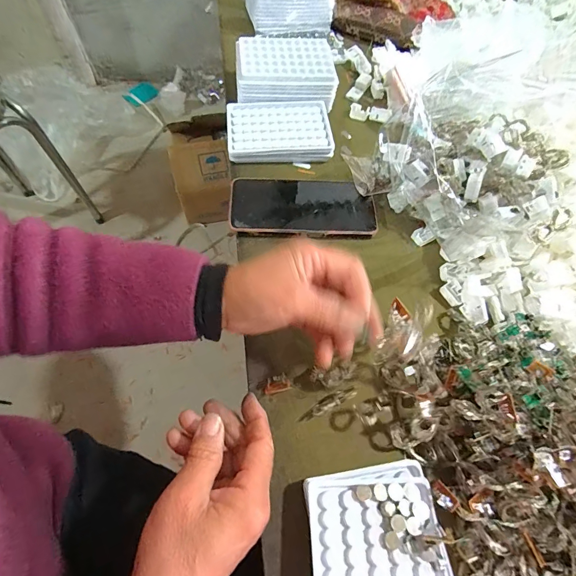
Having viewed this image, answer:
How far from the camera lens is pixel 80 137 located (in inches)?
53.81

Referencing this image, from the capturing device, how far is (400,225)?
42.8cm

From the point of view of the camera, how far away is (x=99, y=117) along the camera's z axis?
55.27 inches

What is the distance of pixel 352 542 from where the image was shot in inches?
10.36

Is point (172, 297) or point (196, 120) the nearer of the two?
point (172, 297)

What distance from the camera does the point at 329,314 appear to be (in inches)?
11.00

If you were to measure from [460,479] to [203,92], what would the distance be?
1747mm

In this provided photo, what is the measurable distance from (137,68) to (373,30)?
1398 millimetres

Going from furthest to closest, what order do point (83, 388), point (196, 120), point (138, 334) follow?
point (196, 120)
point (83, 388)
point (138, 334)

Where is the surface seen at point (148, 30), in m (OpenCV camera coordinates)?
(-0.563, -1.035, 1.466)

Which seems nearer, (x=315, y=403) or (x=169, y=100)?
(x=315, y=403)

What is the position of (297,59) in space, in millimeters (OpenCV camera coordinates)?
(12, -301, 482)

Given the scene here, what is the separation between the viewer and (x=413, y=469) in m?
0.290

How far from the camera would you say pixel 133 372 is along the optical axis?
1.065 meters

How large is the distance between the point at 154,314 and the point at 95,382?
3.056ft

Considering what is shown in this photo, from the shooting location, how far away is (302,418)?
321 millimetres

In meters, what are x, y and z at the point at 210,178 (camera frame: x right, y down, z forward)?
(-0.241, -0.339, 1.131)

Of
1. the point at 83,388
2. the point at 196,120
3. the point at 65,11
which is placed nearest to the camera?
the point at 83,388

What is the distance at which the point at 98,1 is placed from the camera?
1373 millimetres

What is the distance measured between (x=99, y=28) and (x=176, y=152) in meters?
0.826

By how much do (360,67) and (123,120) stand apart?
1.216m

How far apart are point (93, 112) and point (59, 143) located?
197 mm

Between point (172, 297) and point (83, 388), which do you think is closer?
point (172, 297)
